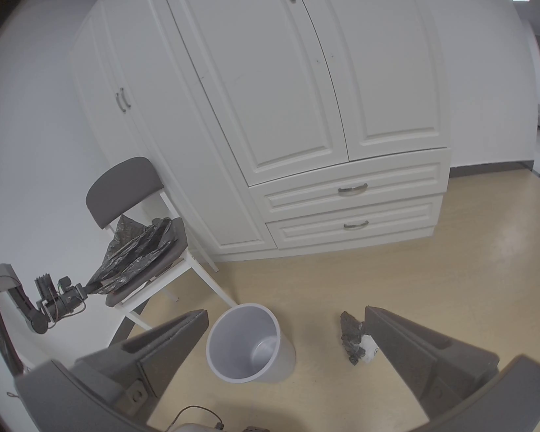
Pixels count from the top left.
The estimated depth of the point at (311, 341) from the camera is 51.0 centimeters.
Between the point at (202, 89) and the point at (374, 97), the lens is nearest to the point at (374, 97).
Along the camera's viewing axis, the point at (278, 93) is 47.2 centimeters out.
